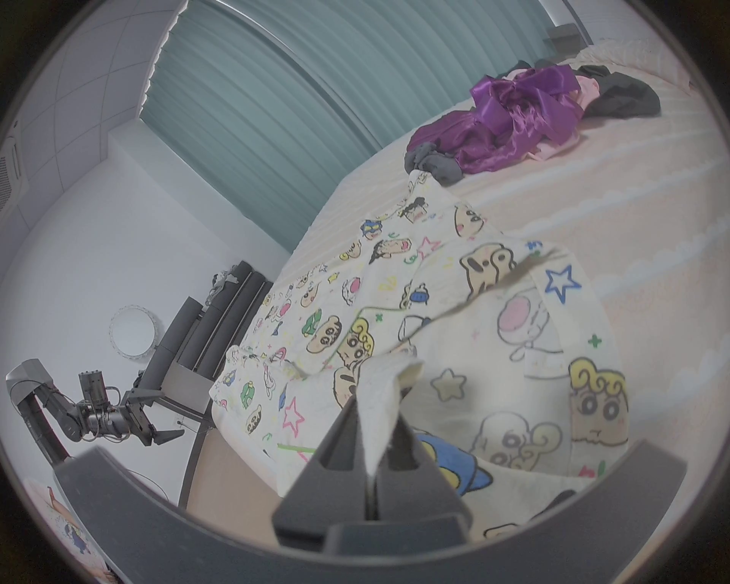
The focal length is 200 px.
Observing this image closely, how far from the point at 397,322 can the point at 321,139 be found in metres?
1.734

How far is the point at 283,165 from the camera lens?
1522mm

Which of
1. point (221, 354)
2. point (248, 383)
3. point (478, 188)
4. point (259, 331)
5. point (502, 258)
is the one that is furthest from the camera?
point (221, 354)

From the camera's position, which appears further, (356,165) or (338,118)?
(356,165)

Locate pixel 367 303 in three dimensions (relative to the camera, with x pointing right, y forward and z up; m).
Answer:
(0.003, 0.211, -0.012)

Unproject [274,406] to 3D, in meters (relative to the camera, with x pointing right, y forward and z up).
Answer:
(-0.104, 0.196, -0.132)

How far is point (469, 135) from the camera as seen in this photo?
242mm

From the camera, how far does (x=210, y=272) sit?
1726 mm

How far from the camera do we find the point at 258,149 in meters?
1.407

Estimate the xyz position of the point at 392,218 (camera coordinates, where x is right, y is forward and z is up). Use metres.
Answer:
(0.044, 0.301, 0.117)

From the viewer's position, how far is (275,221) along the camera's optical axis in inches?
79.67

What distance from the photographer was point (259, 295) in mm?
1950

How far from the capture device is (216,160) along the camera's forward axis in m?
1.448

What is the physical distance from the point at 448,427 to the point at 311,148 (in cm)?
187.2

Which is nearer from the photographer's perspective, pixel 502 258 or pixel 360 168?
pixel 502 258

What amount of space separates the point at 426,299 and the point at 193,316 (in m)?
2.063

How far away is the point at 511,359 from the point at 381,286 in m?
0.147

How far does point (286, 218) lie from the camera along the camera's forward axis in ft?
6.506

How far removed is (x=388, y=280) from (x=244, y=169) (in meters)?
2.168

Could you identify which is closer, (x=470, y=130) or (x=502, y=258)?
(x=502, y=258)

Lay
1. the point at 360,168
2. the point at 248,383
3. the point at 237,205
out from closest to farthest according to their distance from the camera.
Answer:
1. the point at 248,383
2. the point at 360,168
3. the point at 237,205

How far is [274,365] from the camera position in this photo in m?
0.248

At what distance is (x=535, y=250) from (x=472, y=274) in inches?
1.84
